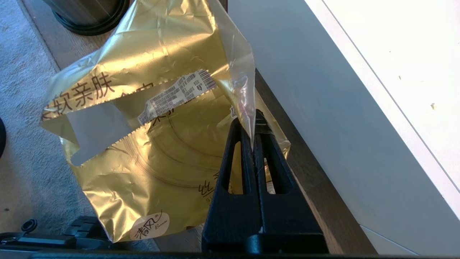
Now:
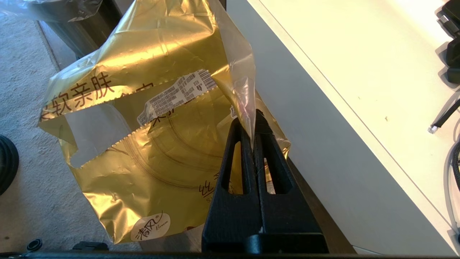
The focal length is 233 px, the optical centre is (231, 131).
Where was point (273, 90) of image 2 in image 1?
[285, 58]
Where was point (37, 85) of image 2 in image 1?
[12, 44]
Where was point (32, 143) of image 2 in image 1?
[17, 112]
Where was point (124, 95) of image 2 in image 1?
moved
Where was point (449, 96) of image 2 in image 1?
out of view
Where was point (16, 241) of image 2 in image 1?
[16, 212]
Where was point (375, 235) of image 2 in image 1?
[389, 224]
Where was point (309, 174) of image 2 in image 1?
[320, 152]
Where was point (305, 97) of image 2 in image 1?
[327, 71]
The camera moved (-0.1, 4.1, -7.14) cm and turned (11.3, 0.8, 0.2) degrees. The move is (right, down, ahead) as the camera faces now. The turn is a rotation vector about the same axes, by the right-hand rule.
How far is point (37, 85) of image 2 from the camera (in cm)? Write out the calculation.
In image 1: (12, 44)
Lens distortion: small
With the camera's turn undone = (12, 44) rotated by (-11.3, -0.8, -0.2) degrees = (17, 93)
Disparity in x = 17 - 37 = -20 px
Pixels from centre = 17 - 231 = -214 px
Depth = (focal length * move right - pixels from centre * move ahead) / disparity = (233 * (-0.1) - (-214) * (-7.14)) / (-20) = (-23.3 - 1527.96) / (-20) = -1551.26 / (-20) = 77.6 cm
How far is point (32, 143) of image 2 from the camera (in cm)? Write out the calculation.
In image 1: (17, 112)
Lens distortion: small
With the camera's turn undone = (17, 112) rotated by (-11.3, -0.8, -0.2) degrees = (10, 159)
Disparity in x = 10 - 32 = -22 px
Pixels from centre = 10 - 231 = -221 px
Depth = (focal length * move right - pixels from centre * move ahead) / disparity = (233 * (-0.1) - (-221) * (-7.14)) / (-22) = (-23.3 - 1577.94) / (-22) = -1601.24 / (-22) = 72.8 cm
